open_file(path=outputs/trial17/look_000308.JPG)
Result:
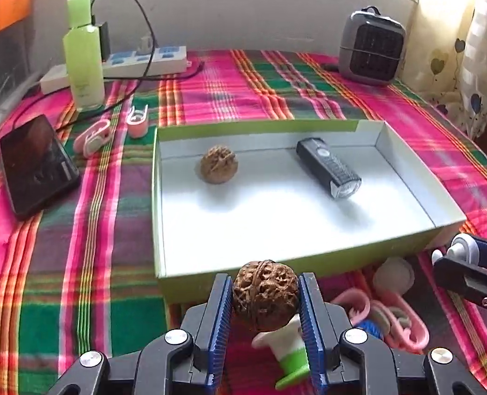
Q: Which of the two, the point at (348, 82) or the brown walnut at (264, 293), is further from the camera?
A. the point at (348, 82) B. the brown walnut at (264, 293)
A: A
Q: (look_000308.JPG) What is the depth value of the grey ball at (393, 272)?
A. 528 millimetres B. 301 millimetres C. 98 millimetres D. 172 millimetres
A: D
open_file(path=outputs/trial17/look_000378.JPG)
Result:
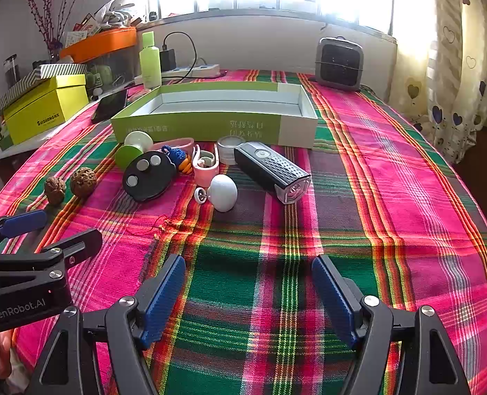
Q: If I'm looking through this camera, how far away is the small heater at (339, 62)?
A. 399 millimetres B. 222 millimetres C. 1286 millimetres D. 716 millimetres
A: A
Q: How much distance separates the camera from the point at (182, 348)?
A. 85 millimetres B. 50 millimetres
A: A
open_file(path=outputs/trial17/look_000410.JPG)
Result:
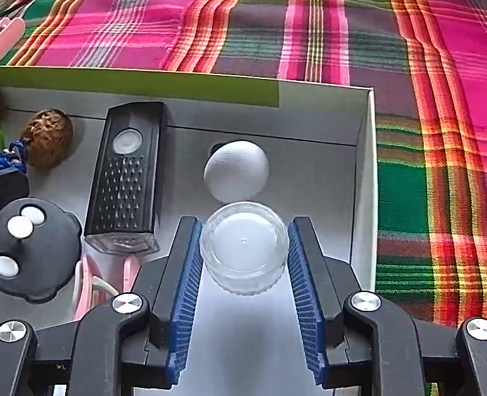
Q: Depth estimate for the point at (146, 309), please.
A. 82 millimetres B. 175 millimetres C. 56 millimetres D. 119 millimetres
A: A
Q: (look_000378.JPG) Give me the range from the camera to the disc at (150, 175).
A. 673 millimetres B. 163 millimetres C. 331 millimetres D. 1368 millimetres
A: B
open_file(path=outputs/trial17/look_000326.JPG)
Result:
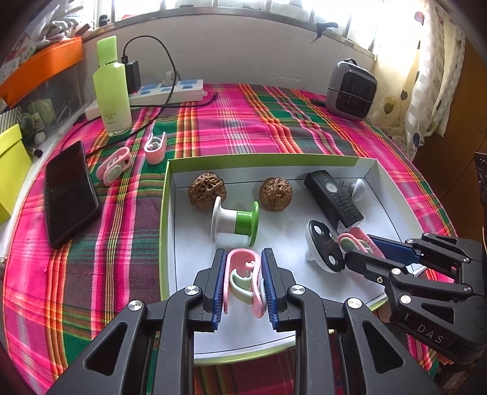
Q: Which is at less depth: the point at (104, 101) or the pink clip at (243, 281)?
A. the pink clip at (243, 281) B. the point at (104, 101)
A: A
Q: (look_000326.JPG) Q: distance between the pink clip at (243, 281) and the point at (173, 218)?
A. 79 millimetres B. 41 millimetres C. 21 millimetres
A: A
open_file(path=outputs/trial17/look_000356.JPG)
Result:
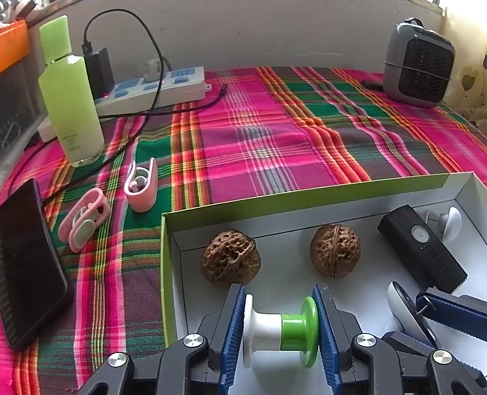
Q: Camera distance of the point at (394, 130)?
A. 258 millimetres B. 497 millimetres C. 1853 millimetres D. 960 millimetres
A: A
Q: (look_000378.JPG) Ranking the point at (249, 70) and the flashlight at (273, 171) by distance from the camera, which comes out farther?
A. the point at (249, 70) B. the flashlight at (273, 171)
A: A
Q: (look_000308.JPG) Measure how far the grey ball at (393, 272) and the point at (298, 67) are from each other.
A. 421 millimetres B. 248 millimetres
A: A
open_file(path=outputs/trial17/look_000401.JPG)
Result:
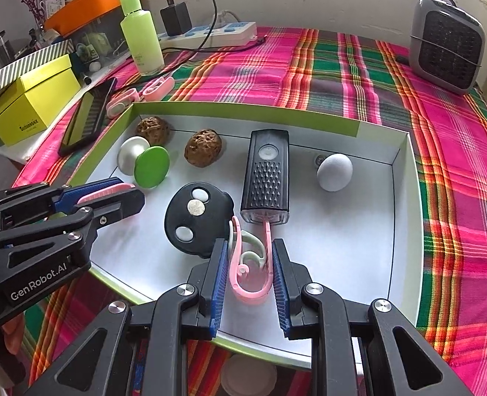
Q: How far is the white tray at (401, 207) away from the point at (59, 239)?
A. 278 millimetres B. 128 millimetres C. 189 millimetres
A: C
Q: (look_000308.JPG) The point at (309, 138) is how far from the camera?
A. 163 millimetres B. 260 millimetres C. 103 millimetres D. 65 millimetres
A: B
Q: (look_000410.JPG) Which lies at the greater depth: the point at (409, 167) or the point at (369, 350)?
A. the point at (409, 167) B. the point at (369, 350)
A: A
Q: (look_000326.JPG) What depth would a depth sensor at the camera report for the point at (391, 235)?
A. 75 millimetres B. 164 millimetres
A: B
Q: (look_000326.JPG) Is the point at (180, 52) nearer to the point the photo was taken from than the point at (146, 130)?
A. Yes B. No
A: B
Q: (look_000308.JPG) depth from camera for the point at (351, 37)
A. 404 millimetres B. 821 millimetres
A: A
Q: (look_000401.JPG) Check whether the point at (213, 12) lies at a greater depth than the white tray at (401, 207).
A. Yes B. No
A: A
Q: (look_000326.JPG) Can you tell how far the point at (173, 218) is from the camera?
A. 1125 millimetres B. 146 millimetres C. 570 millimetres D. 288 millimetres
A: B
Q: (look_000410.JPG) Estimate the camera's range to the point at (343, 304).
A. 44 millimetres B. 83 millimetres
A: B
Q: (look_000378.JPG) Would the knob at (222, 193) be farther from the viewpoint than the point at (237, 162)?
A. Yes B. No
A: B
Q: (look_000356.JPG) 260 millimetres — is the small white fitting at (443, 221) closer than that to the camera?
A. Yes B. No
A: A
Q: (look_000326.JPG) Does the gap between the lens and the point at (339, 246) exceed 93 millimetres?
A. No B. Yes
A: B
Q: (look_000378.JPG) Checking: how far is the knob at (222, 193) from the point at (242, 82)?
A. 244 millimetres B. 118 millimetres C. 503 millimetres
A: A
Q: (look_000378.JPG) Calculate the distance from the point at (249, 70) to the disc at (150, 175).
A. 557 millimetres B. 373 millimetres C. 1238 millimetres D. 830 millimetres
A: A
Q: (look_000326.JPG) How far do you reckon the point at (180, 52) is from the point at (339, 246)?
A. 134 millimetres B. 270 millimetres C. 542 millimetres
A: C
